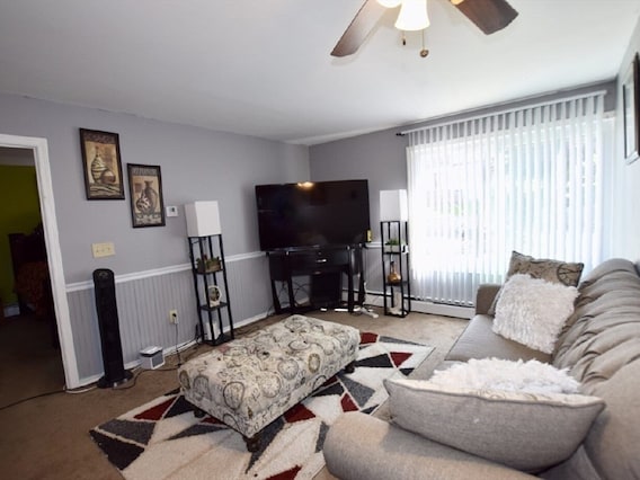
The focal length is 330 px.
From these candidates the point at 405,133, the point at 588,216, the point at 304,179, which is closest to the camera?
the point at 588,216

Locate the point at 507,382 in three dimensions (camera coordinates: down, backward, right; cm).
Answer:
(47, -107, 61)

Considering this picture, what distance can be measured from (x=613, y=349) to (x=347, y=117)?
315 cm

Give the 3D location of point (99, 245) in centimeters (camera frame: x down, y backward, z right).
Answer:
(4, -294, -194)

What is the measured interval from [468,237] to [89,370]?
3921 mm

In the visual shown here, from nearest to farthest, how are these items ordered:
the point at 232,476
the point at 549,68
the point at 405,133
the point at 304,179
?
1. the point at 232,476
2. the point at 549,68
3. the point at 405,133
4. the point at 304,179

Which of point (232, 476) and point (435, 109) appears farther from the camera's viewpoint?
point (435, 109)

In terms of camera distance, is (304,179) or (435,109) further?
(304,179)

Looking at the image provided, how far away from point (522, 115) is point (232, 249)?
3.49 meters

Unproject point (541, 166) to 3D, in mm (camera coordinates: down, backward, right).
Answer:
(-732, -3253, 2196)

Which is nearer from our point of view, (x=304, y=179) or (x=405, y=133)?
(x=405, y=133)

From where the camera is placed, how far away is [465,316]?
382cm

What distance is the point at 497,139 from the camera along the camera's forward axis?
11.3 ft

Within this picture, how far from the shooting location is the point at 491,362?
1.27m

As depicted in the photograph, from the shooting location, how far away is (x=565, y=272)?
7.08 feet

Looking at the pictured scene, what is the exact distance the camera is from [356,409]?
2188 mm

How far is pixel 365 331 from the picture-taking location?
3.57 m

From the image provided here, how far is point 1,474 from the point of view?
1.86 meters

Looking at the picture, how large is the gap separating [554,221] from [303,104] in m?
2.70

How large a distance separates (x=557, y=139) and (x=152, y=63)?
11.5 ft

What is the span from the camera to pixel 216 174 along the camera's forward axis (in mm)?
3886

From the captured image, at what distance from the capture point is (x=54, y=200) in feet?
8.81

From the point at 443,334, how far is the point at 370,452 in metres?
2.73
